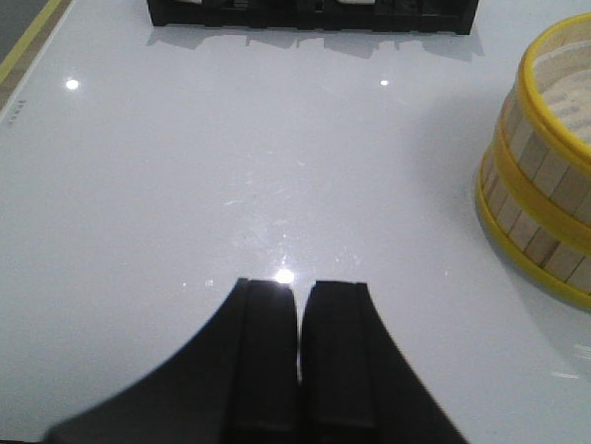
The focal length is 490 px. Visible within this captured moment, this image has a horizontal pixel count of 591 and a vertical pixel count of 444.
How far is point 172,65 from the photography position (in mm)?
578

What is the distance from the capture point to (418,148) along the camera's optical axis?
0.490 meters

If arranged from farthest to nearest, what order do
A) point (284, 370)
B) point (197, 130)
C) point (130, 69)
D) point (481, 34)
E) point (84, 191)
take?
1. point (481, 34)
2. point (130, 69)
3. point (197, 130)
4. point (84, 191)
5. point (284, 370)

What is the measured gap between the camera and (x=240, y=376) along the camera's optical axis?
0.271 ft

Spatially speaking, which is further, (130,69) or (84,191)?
(130,69)

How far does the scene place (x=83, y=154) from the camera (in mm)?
486

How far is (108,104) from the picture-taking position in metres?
0.533

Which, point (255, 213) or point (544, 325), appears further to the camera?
point (255, 213)

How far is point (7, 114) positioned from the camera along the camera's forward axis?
525 mm

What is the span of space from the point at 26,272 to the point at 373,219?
292 mm

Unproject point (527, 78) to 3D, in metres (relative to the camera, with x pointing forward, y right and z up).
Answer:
(0.338, 0.161, 0.100)

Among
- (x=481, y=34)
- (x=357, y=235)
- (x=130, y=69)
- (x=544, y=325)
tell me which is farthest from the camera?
(x=481, y=34)

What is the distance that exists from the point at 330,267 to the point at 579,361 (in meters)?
0.192

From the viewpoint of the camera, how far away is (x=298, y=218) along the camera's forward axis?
0.436 m

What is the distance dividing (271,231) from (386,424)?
0.355m

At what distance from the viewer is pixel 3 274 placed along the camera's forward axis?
1.320 feet

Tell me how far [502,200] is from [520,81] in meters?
0.095

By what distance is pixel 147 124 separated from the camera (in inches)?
20.22

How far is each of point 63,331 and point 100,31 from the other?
416 mm

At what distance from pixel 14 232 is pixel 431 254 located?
1.170ft

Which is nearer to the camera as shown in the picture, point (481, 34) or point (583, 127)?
point (583, 127)

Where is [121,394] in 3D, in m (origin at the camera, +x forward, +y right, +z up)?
(0.074, -0.026, -0.026)

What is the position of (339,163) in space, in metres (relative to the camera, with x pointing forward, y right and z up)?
(0.478, 0.043, 0.058)
